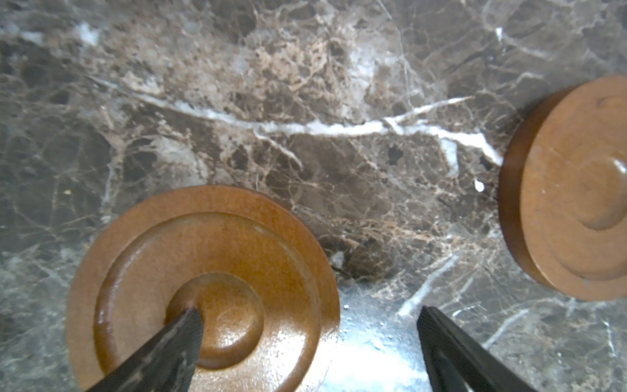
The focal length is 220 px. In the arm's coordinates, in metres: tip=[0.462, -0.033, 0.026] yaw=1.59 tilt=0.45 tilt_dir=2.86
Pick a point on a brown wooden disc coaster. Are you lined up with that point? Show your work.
Brown wooden disc coaster: pixel (142, 257)
Going straight down, the gripper lands at: (310, 317)
Error right in the picture ≈ -0.068 m
Error up in the picture ≈ 0.027 m
Picture right, in the arm's axes = (cos(yaw), sin(yaw)) = (cos(1.59), sin(1.59)) = (-0.019, 1.000)
Picture up, in the arm's axes = (-sin(yaw), cos(yaw)) = (-1.000, -0.019)
Move = error right · picture right + error up · picture up = -0.068 · (-0.019, 1.000) + 0.027 · (-1.000, -0.019) = (-0.026, -0.069) m
Target = tip + move = (0.462, -0.033) + (-0.026, -0.069) = (0.436, -0.102) m
Length of the move = √((-0.026)² + (-0.069)²) = 0.074 m
Lined up (within 0.02 m)? 0.074 ≥ 0.02, so no
